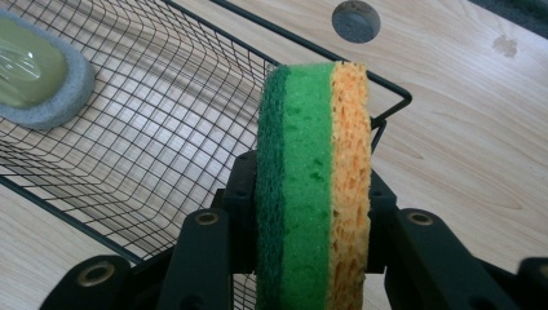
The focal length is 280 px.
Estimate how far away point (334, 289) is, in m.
0.066
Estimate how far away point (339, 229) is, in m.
0.065
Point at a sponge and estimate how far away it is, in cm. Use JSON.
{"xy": [47, 71], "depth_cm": 21.5}
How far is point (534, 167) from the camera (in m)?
0.258
